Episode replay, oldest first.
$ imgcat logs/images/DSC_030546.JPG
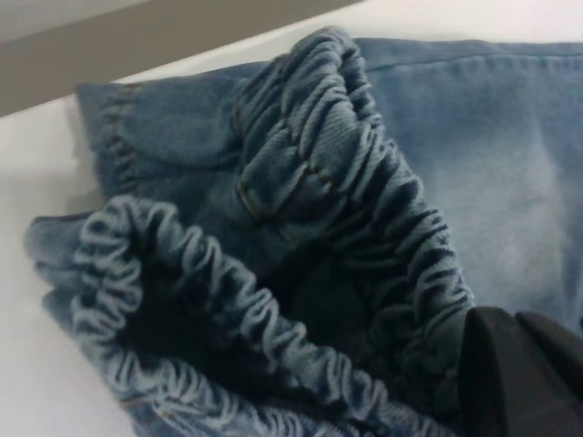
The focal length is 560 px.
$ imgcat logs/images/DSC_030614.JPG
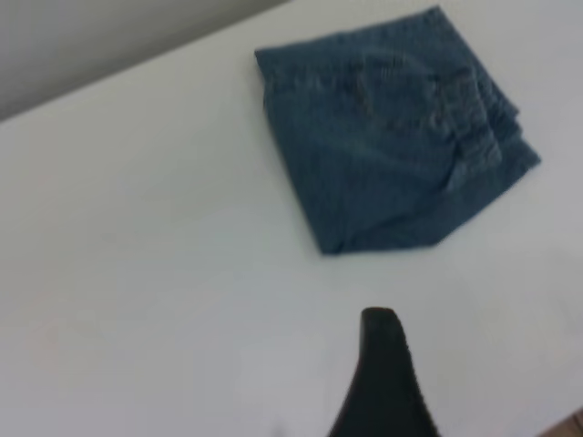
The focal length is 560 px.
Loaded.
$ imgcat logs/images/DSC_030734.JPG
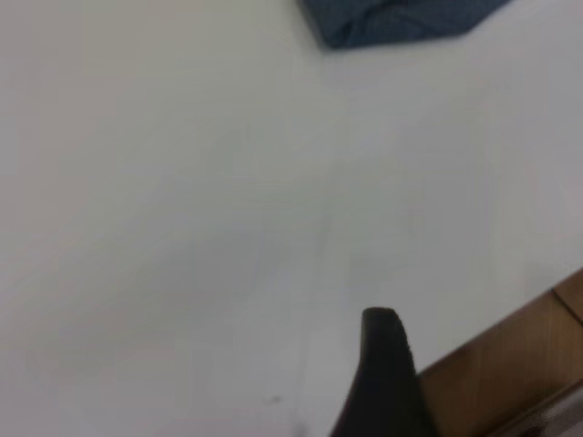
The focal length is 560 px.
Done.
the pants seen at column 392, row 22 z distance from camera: 48.5 centimetres
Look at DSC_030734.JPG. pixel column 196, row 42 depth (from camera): 49.5 centimetres
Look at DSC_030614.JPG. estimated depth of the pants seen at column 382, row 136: 62.2 centimetres
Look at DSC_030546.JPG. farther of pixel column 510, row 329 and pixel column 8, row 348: Pixel column 8, row 348
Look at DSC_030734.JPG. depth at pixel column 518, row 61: 49.3 centimetres
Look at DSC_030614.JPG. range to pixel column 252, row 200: 62.4 centimetres
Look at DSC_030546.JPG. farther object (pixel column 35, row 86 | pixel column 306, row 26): Pixel column 306, row 26
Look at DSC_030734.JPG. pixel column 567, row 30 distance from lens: 50.4 centimetres
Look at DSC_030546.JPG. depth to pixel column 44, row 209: 25.4 centimetres
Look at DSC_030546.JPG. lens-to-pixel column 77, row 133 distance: 26.5 centimetres
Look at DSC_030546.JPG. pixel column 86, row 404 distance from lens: 24.9 centimetres
